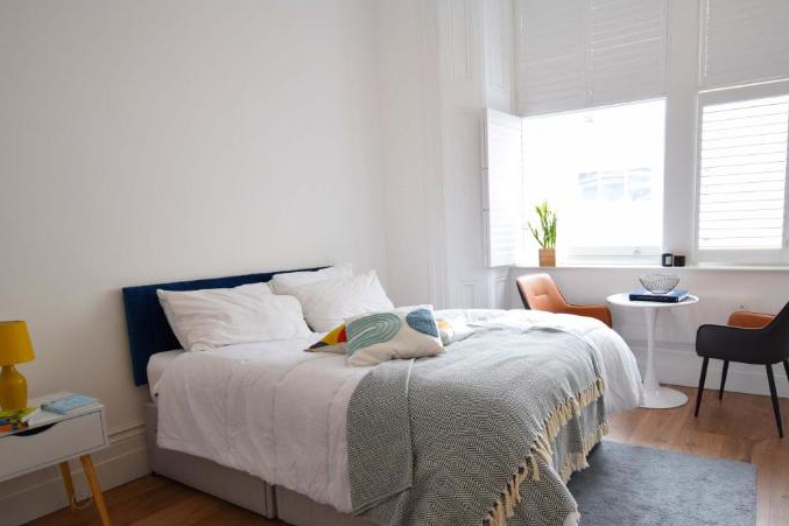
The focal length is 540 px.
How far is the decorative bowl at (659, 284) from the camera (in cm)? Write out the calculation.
Edges: (638, 281), (680, 281)
Actual span ≈ 29.9 cm
Span in pixels = 680 − 638 = 42 px
Distance = focal length × actual span / span in pixels = 540 × 29.9 / 42 = 384.4 cm
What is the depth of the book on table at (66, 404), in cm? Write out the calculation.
Edges: (42, 411), (90, 396)
Actual span ≈ 21.2 cm
Span in pixels = √((90 − 42)² + (411 − 396)²) = 50 px
Distance = focal length × actual span / span in pixels = 540 × 21.2 / 50 = 229.0 cm
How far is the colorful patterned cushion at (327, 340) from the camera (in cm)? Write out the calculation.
Edges: (309, 351), (346, 324)
Actual span ≈ 22.0 cm
Span in pixels = √((346 − 309)² + (351 − 324)²) = 46 px
Distance = focal length × actual span / span in pixels = 540 × 22.0 / 46 = 258.3 cm
